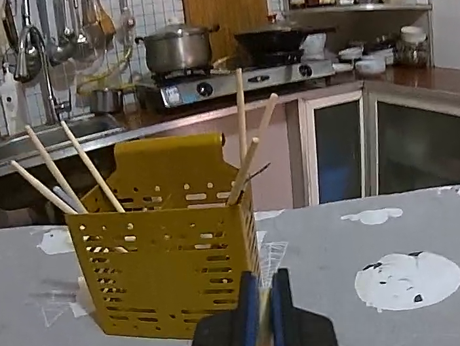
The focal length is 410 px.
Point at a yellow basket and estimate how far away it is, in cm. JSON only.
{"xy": [163, 264], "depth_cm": 31.6}
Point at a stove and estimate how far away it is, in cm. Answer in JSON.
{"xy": [189, 89], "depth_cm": 127.7}
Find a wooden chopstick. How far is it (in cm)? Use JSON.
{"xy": [57, 175], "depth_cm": 31.0}
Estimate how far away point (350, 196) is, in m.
1.706
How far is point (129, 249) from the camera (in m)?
0.314
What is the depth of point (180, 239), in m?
0.307
